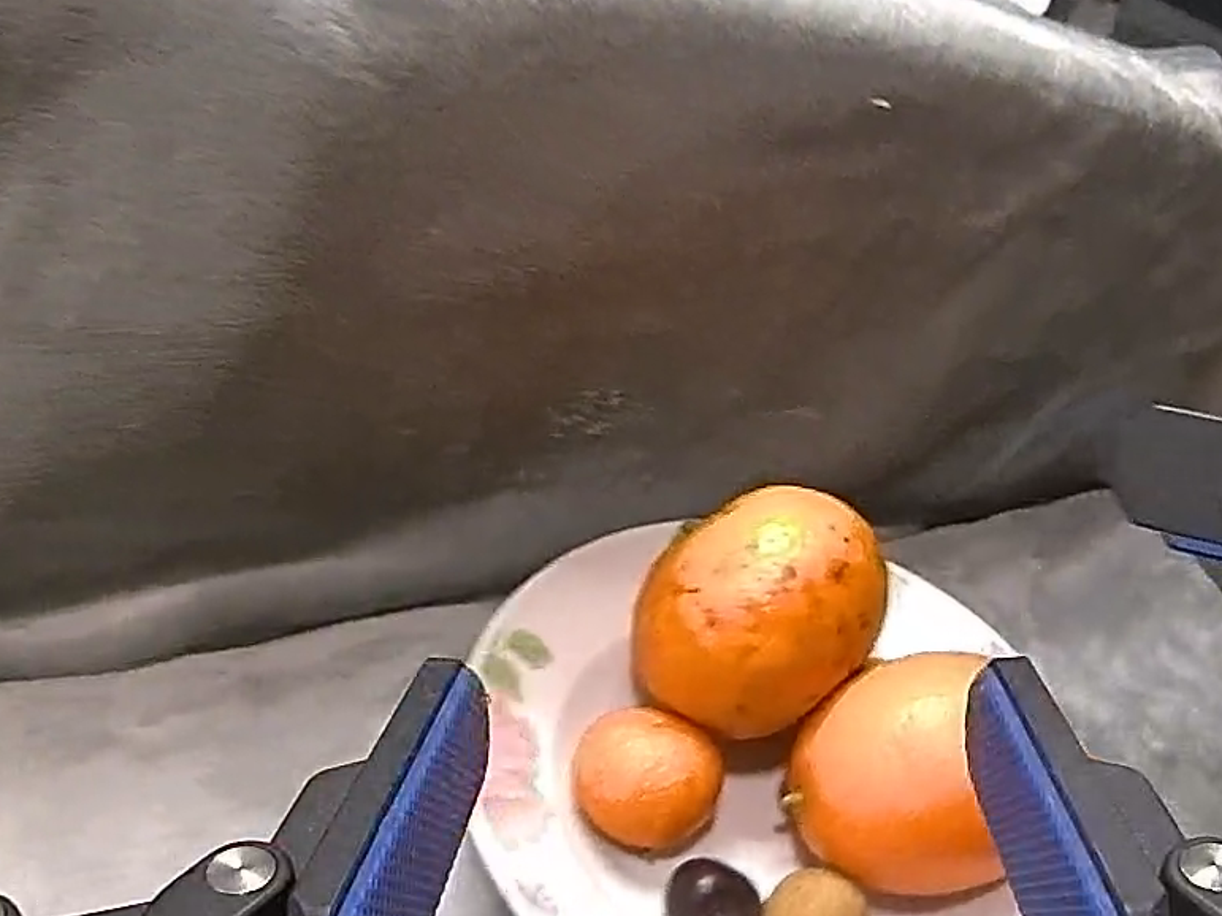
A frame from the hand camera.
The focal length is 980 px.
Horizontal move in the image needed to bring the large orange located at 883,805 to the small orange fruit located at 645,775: left.
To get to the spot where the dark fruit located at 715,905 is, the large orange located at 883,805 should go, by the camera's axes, 3.9 centimeters left, 2.2 centimeters down and 0.7 centimeters back.
